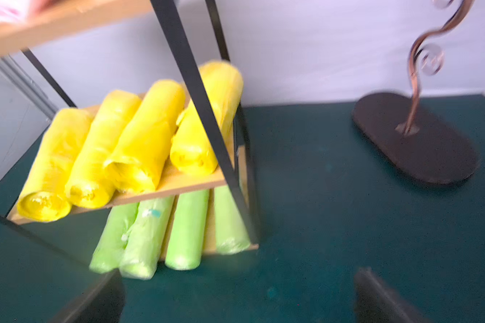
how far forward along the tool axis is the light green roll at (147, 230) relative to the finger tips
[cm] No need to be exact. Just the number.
22
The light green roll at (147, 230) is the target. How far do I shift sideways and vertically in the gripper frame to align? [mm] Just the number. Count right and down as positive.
[-134, 186]
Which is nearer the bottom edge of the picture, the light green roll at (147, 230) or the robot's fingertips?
the robot's fingertips
